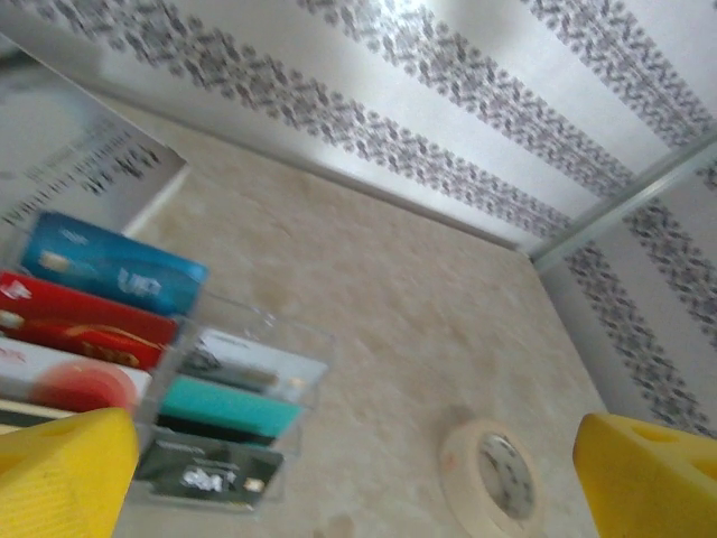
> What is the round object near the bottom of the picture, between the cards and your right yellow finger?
A roll of tape
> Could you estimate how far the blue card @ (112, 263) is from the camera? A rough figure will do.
~10 inches
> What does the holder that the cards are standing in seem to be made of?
Clear plastic
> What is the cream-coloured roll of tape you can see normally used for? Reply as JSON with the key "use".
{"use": "sticking or masking things"}
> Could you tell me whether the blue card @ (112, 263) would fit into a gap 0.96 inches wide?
No
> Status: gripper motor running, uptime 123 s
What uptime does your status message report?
123 s
